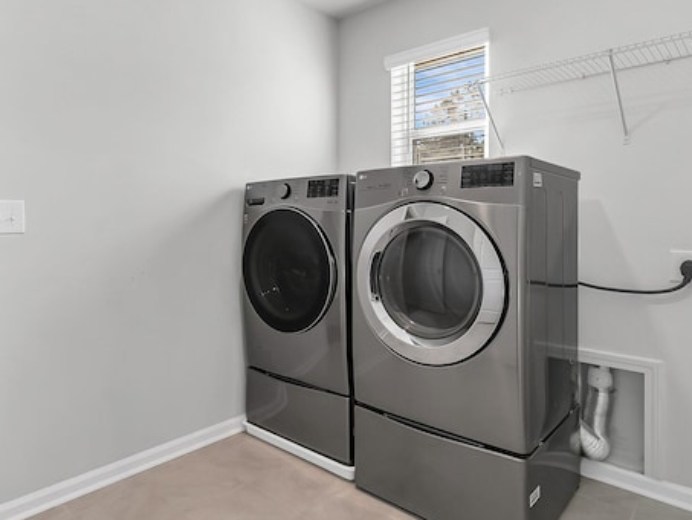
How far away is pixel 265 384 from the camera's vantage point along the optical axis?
2323 millimetres

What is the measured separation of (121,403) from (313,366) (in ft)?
2.69

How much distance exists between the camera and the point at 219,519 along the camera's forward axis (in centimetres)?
171

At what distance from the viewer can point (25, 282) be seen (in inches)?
64.1

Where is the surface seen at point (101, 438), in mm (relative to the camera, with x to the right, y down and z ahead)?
(-988, 719, 1871)

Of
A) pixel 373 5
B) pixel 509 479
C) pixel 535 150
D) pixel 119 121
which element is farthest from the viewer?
pixel 373 5

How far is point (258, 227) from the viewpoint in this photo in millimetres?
2279

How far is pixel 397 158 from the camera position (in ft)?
9.15

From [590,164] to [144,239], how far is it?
6.23 feet

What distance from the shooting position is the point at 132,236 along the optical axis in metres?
1.94

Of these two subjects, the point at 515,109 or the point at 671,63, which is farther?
the point at 515,109

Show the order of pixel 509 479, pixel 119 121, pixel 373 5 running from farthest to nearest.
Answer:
1. pixel 373 5
2. pixel 119 121
3. pixel 509 479

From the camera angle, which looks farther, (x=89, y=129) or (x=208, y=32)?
(x=208, y=32)

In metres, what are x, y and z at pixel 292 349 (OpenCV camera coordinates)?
(-0.25, 0.40, 2.19)

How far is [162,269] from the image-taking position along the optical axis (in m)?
2.07

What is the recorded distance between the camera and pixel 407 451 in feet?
5.86

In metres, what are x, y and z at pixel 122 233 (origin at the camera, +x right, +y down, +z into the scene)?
(-0.93, -0.11, 1.91)

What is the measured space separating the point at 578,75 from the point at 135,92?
1.87 m

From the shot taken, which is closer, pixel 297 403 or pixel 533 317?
pixel 533 317

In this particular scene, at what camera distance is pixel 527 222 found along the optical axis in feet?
4.95

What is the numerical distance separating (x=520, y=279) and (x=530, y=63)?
1.24 m

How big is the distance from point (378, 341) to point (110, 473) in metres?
1.21

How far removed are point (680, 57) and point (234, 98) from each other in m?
1.85
